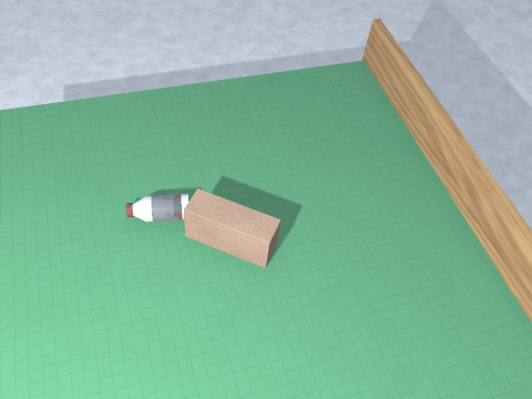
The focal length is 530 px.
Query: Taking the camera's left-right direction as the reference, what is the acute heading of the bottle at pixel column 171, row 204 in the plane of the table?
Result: 8°
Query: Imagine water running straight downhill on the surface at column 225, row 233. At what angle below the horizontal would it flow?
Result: 89°
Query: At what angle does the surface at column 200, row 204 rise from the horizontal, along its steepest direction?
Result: 0°
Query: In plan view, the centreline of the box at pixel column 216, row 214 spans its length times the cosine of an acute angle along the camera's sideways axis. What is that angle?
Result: 22°
